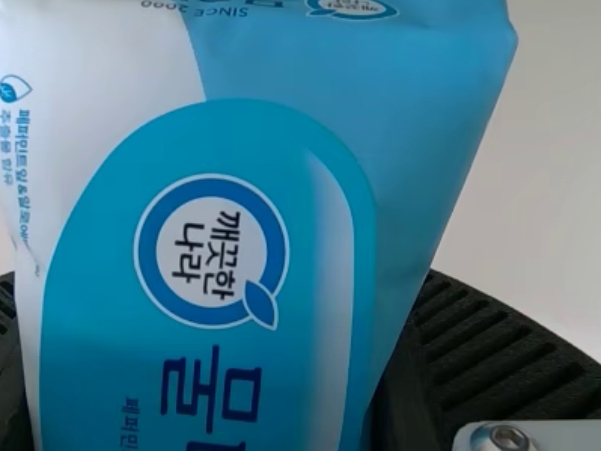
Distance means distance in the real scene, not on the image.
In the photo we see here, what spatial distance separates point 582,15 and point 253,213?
8.13 inches

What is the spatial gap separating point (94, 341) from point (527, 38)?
0.209m

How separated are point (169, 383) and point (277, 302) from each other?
0.059 feet

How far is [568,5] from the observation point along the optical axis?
0.229m

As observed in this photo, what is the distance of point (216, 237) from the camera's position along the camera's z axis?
0.074 m

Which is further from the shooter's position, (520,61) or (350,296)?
(520,61)

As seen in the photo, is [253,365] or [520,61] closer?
[253,365]

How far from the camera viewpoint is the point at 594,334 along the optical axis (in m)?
0.241

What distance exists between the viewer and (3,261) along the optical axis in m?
0.236

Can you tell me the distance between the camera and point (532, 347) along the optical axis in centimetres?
8.5

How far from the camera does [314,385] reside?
0.078m

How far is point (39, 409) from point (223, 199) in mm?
38

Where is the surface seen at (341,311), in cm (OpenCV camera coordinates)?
(0.5, 1.1, 7.7)

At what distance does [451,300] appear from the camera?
0.322 ft

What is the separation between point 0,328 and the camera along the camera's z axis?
0.294 ft

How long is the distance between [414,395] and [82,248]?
0.047 meters

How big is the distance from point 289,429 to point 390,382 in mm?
15

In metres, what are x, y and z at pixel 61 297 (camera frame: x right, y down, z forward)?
(-0.031, 0.009, 0.075)

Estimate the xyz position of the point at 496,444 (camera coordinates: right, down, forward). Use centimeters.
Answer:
(2.1, 2.3, 6.4)

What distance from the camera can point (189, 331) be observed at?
0.248ft
